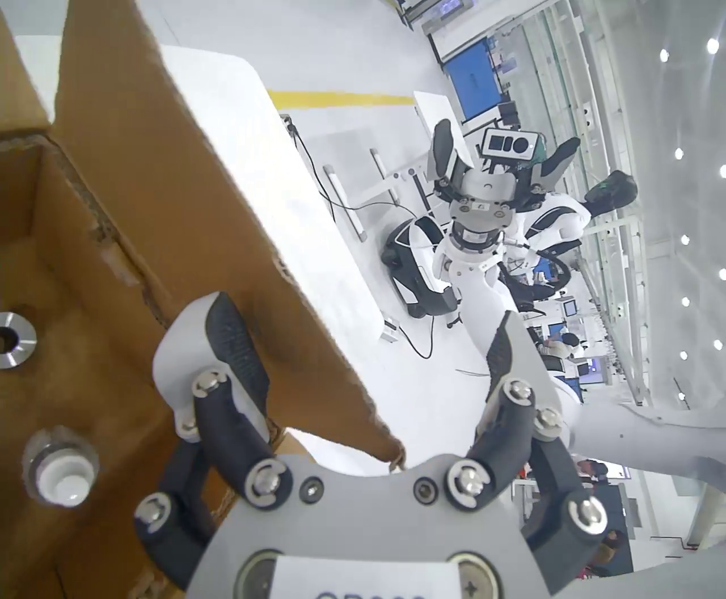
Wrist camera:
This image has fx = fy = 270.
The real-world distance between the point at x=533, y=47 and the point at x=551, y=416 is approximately 23 ft.
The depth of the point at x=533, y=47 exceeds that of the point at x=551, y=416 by 15 ft.
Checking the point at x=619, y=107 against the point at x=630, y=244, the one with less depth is the point at x=619, y=107.
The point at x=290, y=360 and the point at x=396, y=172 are 5 ft apart.
